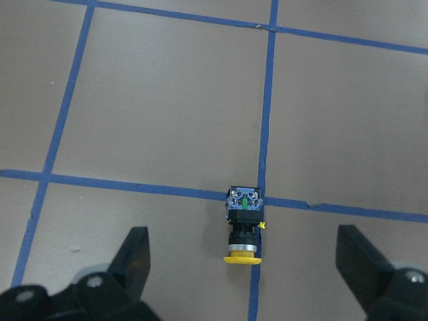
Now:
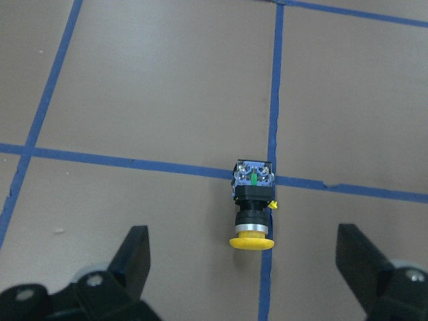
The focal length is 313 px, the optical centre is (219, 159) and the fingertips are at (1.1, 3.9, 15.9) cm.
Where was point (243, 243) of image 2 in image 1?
[234, 261]
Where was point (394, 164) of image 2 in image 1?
[371, 184]
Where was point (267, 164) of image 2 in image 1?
[256, 189]
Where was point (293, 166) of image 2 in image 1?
[280, 188]
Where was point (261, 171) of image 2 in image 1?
[251, 196]
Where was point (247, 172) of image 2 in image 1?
[238, 197]
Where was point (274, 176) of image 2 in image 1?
[263, 200]
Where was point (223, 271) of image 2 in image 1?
[217, 282]
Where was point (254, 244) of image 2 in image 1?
[244, 261]
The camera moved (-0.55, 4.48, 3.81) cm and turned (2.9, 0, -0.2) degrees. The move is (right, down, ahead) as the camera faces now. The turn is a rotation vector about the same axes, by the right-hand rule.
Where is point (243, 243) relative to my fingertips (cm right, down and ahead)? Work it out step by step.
Match in image 1: (234, 261)
Lens distortion: small
With the camera's turn undone = (234, 261) rotated by (-2.9, 0, 0.2) degrees = (234, 279)
Shift in y = 279 - 243 = 36 px
Pixels from centre = 279 - 159 = 120 px
Depth = (focal length * move down - pixels from centre * move ahead) / shift = (313 * 4.48 - 120 * 3.81) / 36 = (1402.24 - 457.2) / 36 = 945.04 / 36 = 26.3 cm
Right of the camera = (x - centre x) * depth / focal length = (243 - 219) * 26.3 / 313 = 2.0 cm
Down from the camera = (y - centre y) * depth / focal length = (243 - 159) * 26.3 / 313 = 7.1 cm
From the fingertips = (right, down, depth) - fingertips = (2.0, 7.1, 26.3) - (1.1, 3.9, 15.9) = (0.9, 3.2, 10.4) cm
Would closing now pinch that exact spot? no
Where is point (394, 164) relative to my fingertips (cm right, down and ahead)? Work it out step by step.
Match in image 1: (371, 184)
Lens distortion: small
With the camera's turn undone = (371, 184) rotated by (-2.9, 0, 0.2) degrees = (372, 201)
Shift in y = 201 - 164 = 37 px
Pixels from centre = 201 - 159 = 42 px
Depth = (focal length * move down - pixels from centre * move ahead) / shift = (313 * 4.48 - 42 * 3.81) / 37 = (1402.24 - 160.02) / 37 = 1242.22 / 37 = 33.6 cm
Right of the camera = (x - centre x) * depth / focal length = (394 - 219) * 33.6 / 313 = 18.8 cm
Down from the camera = (y - centre y) * depth / focal length = (164 - 159) * 33.6 / 313 = 0.5 cm
From the fingertips = (right, down, depth) - fingertips = (18.8, 0.5, 33.6) - (1.1, 3.9, 15.9) = (17.7, -3.4, 17.7) cm
Would closing now pinch that exact spot? no
